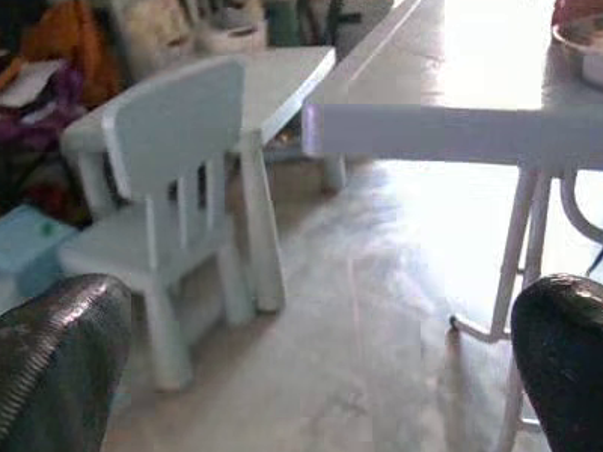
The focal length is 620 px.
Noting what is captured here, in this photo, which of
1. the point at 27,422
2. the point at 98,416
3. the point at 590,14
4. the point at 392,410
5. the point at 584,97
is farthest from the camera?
the point at 392,410

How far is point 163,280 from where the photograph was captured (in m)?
1.199

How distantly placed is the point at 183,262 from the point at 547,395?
3.892ft

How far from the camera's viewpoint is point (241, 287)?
4.707 ft

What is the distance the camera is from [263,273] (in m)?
1.455

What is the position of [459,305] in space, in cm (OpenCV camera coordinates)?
(36.6, 18.7, 144.7)

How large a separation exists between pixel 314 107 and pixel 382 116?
5.3 cm

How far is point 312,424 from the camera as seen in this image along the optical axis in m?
1.171

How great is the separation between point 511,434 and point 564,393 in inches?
37.55

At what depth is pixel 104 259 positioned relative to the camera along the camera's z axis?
123.2 cm

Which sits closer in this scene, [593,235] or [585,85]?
[585,85]

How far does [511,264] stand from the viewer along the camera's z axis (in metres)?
0.978

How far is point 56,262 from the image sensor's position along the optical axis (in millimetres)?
1314

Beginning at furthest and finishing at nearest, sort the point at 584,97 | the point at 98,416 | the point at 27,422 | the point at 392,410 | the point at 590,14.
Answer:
the point at 392,410 → the point at 590,14 → the point at 584,97 → the point at 98,416 → the point at 27,422

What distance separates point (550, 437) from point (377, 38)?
614mm

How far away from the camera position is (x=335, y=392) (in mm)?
1239

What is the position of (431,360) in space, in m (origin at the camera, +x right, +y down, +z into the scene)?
(0.273, 0.286, 1.294)

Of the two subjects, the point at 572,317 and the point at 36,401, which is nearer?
the point at 36,401

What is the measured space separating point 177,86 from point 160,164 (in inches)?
5.39

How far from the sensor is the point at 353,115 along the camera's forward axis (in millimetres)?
473

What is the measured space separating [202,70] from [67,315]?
1.083 m

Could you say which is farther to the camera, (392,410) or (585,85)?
(392,410)

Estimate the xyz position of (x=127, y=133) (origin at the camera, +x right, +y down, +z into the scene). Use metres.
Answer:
(-0.279, -0.146, 0.985)
